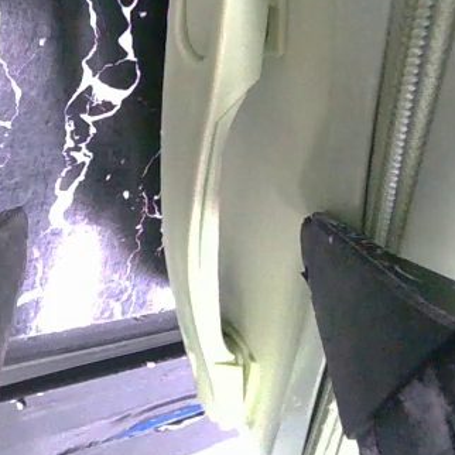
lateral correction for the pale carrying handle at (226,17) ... Right
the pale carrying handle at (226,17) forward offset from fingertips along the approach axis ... 2.0 cm
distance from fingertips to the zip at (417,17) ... 8.2 cm
